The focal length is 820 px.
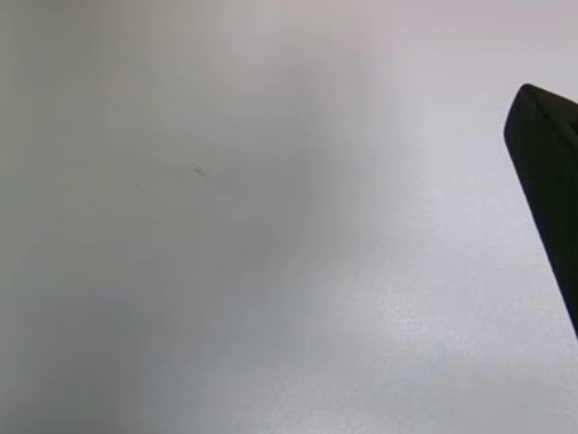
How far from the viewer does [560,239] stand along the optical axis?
0.361 ft

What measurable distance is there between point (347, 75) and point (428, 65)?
2.2cm

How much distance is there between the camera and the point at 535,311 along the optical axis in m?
0.23

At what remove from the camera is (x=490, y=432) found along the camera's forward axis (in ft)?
0.75

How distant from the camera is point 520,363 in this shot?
23.2 centimetres

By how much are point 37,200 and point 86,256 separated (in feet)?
0.07

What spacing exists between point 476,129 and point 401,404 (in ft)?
0.25

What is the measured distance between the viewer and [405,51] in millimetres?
238

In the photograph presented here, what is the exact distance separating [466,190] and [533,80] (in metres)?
0.04

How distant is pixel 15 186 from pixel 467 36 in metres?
0.13

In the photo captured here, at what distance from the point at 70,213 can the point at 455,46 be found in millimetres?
117

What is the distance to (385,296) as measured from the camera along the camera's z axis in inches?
9.08

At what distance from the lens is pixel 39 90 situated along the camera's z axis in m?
0.23

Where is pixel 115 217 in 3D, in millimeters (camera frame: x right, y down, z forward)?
(-49, 0, 226)

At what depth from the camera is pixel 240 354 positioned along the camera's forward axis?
0.23 metres

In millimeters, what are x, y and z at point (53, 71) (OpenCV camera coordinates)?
(-68, -42, 229)

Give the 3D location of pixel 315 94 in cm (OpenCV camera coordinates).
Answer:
(0.7, -3.5, 23.5)

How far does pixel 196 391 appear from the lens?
0.734ft
